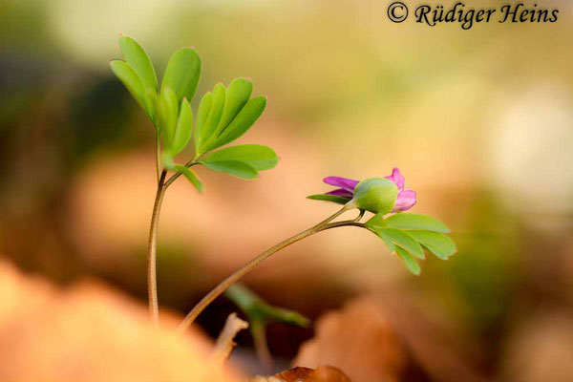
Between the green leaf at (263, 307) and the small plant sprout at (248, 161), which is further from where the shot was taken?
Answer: Farther: the green leaf
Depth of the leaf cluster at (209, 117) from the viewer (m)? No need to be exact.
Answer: It's about 0.14 m away.
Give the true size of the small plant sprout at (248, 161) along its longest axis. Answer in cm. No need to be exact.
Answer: Somewhere around 6 cm.
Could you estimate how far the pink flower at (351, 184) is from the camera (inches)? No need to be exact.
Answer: Its depth is about 6 in.
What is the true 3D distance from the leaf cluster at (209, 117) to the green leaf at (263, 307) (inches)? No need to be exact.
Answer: Somewhere around 2 in.
